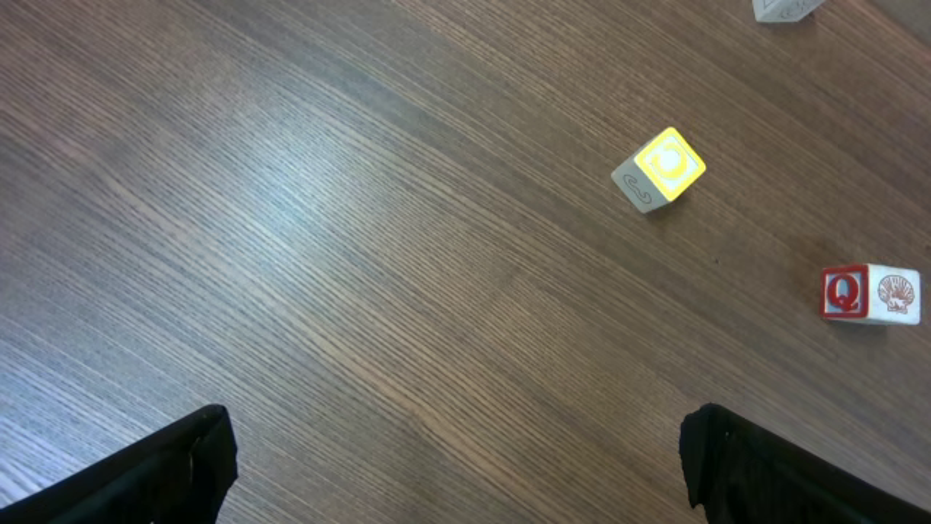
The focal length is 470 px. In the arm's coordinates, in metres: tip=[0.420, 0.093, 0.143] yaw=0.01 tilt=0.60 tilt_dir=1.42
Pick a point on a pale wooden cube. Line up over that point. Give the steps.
Pale wooden cube: pixel (870, 293)
Where the gripper would land: (432, 368)
Offset right in the image ≈ 0.230 m
Offset up in the image ≈ 0.041 m
Image right, in the arm's axes = (cos(yaw), sin(yaw)) = (cos(0.01), sin(0.01)) = (1.000, 0.010)
Image up, in the arm's axes = (-sin(yaw), cos(yaw)) = (-0.010, 1.000)
Move = offset right × image right + offset up × image up = 0.230 × (1.000, 0.010) + 0.041 × (-0.010, 1.000) = (0.230, 0.043) m
New position = tip + move = (0.420, 0.093) + (0.230, 0.043) = (0.650, 0.136) m
Distance to move = √(0.230² + 0.043²) = 0.234 m
Lined up already (within 0.02 m)? 0.234 ≥ 0.02, so no
